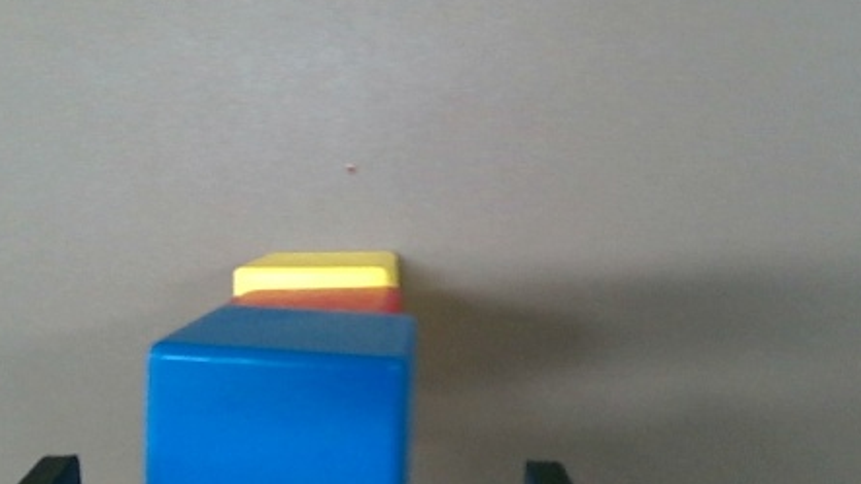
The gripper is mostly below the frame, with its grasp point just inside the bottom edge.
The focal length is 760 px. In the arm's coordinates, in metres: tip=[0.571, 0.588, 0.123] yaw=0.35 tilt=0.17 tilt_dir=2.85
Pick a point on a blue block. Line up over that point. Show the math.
Blue block: at (282, 449)
Spot straight below the gripper: (311, 480)
Error right in the image ≈ 0.000 m
Error up in the image ≈ 0.016 m
Image right, in the arm's axes = (cos(yaw), sin(yaw)) = (cos(0.35), sin(0.35)) = (0.939, 0.343)
Image up, in the arm's axes = (-sin(yaw), cos(yaw)) = (-0.343, 0.939)
Move = error right × image right + error up × image up = 0.000 × (0.939, 0.343) + 0.016 × (-0.343, 0.939) = (-0.005, 0.015) m
Target = tip + move = (0.571, 0.588) + (-0.005, 0.015) = (0.566, 0.603) m
Distance to move = √((-0.005)² + 0.015²) = 0.016 m
Lined up before the move (within 0.02 m)? 0.016 < 0.02, so yes
